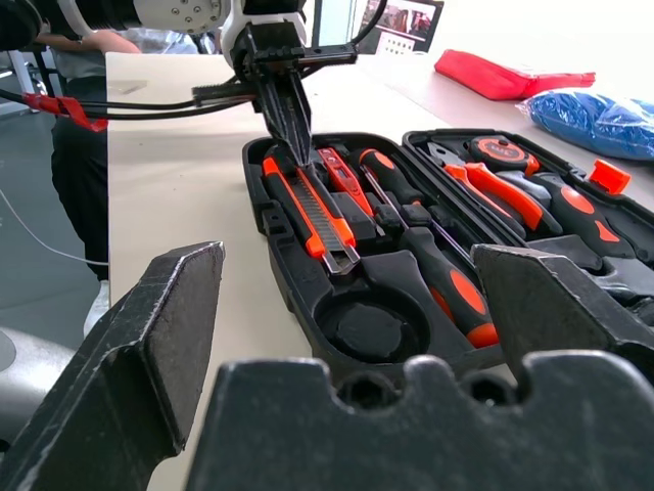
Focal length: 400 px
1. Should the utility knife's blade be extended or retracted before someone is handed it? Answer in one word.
Retracted
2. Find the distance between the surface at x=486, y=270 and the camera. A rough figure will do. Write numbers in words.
ten centimetres
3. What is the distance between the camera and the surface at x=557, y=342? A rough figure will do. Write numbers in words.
seven centimetres
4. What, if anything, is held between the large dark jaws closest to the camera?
Nothing is held between them; the jaws are open and empty.
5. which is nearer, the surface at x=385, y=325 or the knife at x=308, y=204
the surface at x=385, y=325
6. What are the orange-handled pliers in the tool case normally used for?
They are used for gripping, bending or cutting things such as wire.
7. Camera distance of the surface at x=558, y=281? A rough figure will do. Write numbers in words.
seven centimetres
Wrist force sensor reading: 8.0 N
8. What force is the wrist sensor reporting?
8.0 N
